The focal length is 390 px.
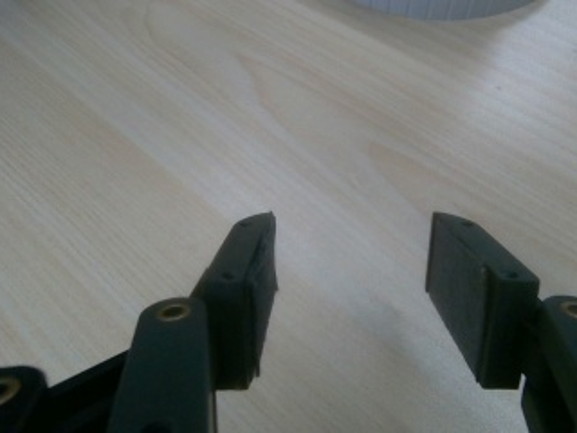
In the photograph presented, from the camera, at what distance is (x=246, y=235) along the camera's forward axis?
9.1 centimetres

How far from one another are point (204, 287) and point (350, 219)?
9.5 centimetres

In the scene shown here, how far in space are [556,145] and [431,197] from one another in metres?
0.06

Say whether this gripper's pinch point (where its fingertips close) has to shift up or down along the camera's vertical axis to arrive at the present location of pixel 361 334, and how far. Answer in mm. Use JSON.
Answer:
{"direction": "down", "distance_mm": 36}

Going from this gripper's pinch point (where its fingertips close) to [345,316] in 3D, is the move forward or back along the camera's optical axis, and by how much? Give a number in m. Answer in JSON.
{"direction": "forward", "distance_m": 0.030}

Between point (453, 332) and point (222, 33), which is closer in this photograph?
point (453, 332)

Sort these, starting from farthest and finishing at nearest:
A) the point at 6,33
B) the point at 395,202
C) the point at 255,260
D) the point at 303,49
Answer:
1. the point at 6,33
2. the point at 303,49
3. the point at 395,202
4. the point at 255,260

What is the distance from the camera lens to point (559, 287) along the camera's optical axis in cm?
13.6

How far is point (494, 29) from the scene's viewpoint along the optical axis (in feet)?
0.63

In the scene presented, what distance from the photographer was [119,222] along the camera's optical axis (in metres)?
0.17

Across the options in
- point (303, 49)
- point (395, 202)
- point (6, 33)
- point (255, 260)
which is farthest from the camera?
point (6, 33)

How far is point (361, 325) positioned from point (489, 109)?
4.50 inches

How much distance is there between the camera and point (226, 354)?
7.3 cm

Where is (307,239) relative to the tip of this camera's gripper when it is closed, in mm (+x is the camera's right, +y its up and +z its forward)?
(-9, -2, 45)

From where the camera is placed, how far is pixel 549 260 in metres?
0.14

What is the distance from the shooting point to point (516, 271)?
70 millimetres

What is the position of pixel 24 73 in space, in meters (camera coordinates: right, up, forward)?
(-0.137, 0.075, 0.214)

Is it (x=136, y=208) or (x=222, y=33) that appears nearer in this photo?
(x=136, y=208)

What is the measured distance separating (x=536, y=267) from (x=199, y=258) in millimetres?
129

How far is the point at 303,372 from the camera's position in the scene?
0.445ft

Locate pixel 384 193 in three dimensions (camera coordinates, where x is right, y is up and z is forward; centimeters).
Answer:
(4.0, 0.9, 16.0)

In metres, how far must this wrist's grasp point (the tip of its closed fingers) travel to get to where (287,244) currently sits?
0.05

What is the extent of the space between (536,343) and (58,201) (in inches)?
7.23

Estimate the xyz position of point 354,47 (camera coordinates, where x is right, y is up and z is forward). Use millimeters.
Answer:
(34, 86, 197)

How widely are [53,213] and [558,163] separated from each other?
0.21m

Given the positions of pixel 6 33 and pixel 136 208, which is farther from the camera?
pixel 6 33

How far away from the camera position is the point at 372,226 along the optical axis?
6.10 inches
